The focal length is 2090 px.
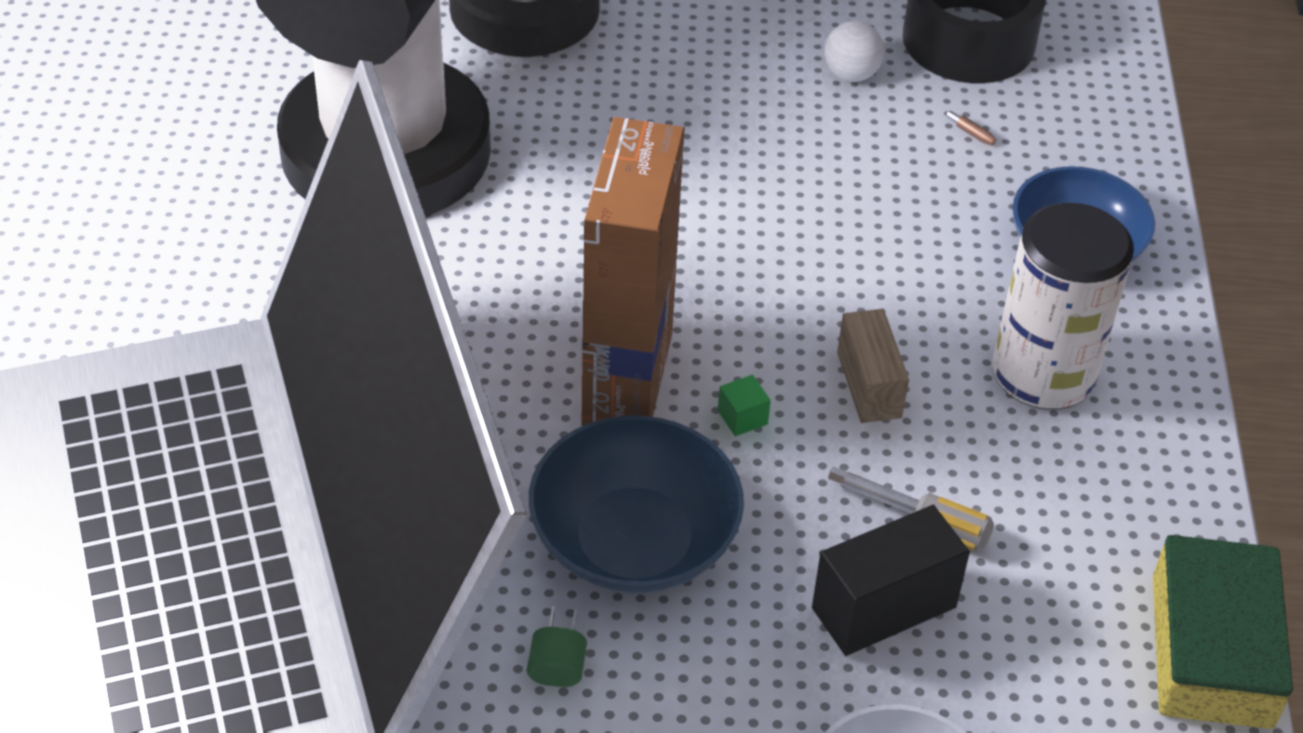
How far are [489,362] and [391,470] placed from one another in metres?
0.214

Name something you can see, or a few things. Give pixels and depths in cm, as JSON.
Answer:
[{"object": "screwdriver", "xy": [954, 513], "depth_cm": 121.8}, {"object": "ball", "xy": [854, 51], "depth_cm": 147.2}]

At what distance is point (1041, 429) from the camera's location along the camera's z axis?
1.292 m

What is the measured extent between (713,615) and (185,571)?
0.300 metres

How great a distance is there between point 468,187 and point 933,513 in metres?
0.417

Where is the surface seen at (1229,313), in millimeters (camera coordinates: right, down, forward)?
(657, -60, 2378)

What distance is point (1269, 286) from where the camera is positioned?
2410mm

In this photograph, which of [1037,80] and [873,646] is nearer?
[873,646]

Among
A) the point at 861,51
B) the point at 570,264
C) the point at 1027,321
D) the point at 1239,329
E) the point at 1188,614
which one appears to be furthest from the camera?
the point at 1239,329

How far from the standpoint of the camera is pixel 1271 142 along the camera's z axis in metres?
2.575

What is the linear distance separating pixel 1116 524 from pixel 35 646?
62.5 centimetres

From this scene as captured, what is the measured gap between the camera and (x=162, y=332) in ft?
4.335

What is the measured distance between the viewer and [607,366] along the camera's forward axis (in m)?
1.235

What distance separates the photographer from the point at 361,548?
1.141 m

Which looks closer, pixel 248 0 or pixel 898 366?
pixel 898 366

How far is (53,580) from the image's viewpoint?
117.8 cm

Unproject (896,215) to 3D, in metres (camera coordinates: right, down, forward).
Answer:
(0.166, -0.102, 1.414)

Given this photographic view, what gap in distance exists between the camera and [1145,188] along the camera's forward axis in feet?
4.724
